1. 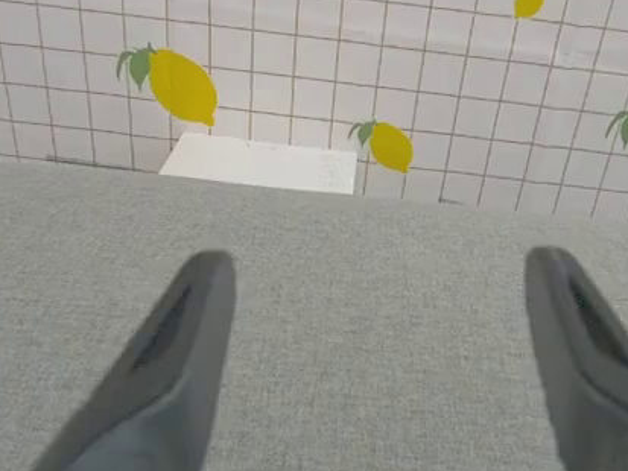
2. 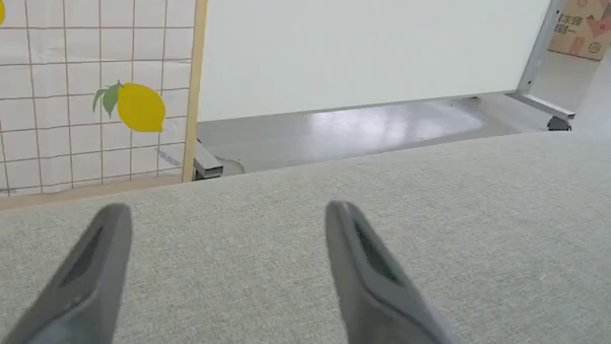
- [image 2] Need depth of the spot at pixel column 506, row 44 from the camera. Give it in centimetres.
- About 150.6 cm
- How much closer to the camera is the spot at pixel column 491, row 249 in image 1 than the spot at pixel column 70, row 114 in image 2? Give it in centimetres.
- 32.9 cm
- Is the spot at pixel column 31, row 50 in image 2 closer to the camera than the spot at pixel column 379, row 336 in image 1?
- No
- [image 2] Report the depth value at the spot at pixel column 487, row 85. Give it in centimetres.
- About 155.8 cm
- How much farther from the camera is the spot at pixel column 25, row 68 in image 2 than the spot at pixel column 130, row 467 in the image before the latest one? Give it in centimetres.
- 54.9 cm
